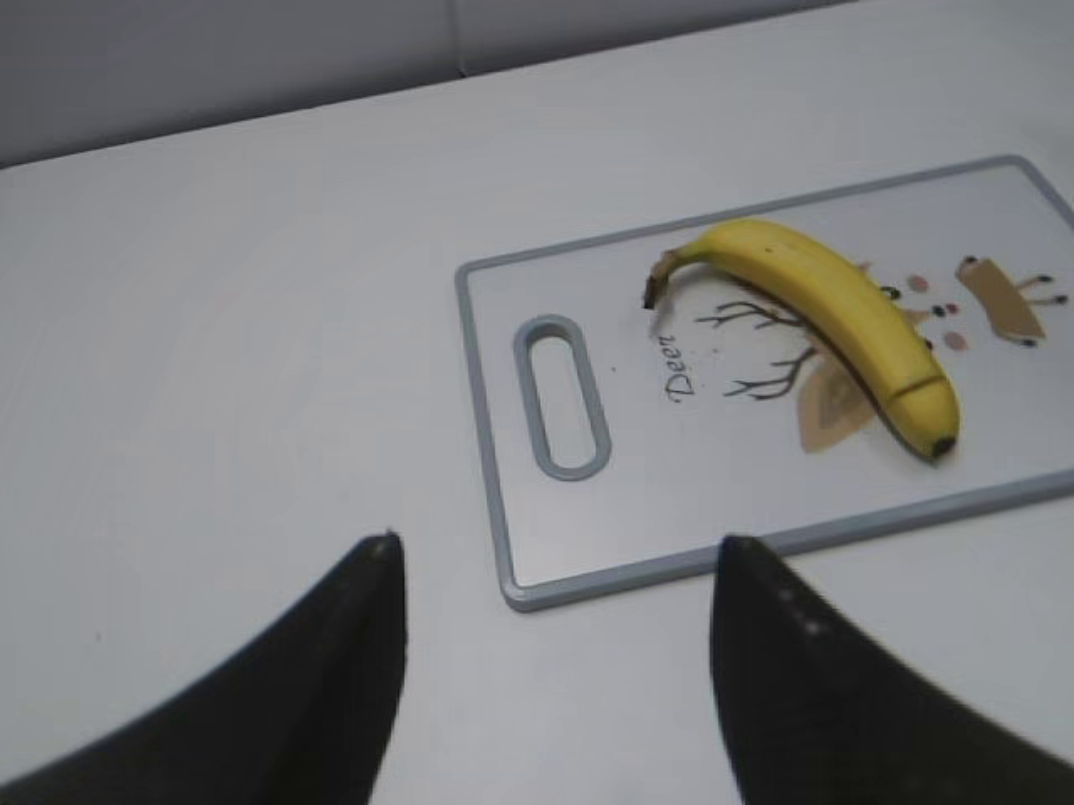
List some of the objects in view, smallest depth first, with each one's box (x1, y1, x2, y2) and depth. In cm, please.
yellow banana: [644, 218, 960, 460]; 40.0 cm
white cutting board: [458, 158, 1074, 609]; 40.8 cm

